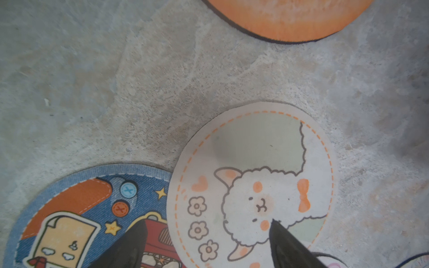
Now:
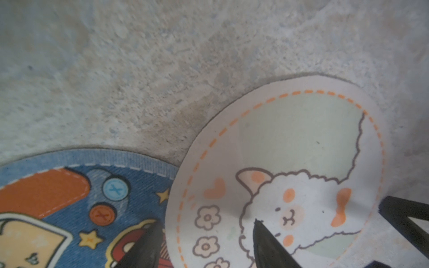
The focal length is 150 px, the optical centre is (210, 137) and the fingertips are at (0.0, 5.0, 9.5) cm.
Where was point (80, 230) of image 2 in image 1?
[105, 221]
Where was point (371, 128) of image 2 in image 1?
[310, 132]
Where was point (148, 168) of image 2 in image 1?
[149, 174]
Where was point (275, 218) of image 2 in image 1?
[250, 206]
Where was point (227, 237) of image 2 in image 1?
[213, 222]
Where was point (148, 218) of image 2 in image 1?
[151, 210]
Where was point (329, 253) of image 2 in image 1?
[304, 236]
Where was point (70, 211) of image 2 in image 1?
[99, 207]
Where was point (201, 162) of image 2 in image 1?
[188, 165]
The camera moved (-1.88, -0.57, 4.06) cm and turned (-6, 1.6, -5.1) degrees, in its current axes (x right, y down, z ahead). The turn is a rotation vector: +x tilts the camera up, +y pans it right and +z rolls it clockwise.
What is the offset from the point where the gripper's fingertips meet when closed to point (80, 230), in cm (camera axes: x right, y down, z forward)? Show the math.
Match in image 1: (105, 221)
Lens distortion: small
Without the rotation = (105, 221) rotated by (6, -1.6, 5.1) degrees = (98, 194)
Parallax in y = 194 - 230 = -36 px
Pixels from centre = 194 - 137 = 57 px
Depth = (focal length * move down - pixels from centre * move ahead) / parallax = (150 * (-0.57) - 57 * 4.06) / (-36) = (-85.5 - 231.42) / (-36) = -316.92 / (-36) = 8.8 cm
Right of the camera: about -7.6 cm
Down from the camera: about 5.1 cm
From the fingertips = (right, down, depth) - fingertips = (-7.6, 5.1, 8.8) - (0.0, 5.0, 9.5) = (-7.6, 0.1, -0.7) cm
Is that point where the fingertips would close? no
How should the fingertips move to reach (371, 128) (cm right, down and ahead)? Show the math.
Match in image 1: (310, 132)
Lens distortion: small
Without the rotation = (310, 132) rotated by (6, -1.6, 5.1) degrees = (305, 125)
Parallax in x = 305 - 371 = -66 px
Pixels from centre = 305 - 210 = 95 px
Depth = (focal length * move right - pixels from centre * move ahead) / parallax = (150 * (-1.88) - 95 * 4.06) / (-66) = (-282 - 385.7) / (-66) = -667.7 / (-66) = 10.1 cm
Right of the camera = (x - centre x) * depth / focal length = (371 - 210) * 10.1 / 150 = 10.8 cm
Down from the camera = (y - centre y) * depth / focal length = (128 - 137) * 10.1 / 150 = -0.6 cm
From the fingertips = (right, down, depth) - fingertips = (10.8, -0.6, 10.1) - (0.0, 5.0, 9.5) = (10.8, -5.6, 0.6) cm
Is that point where the fingertips would close? no
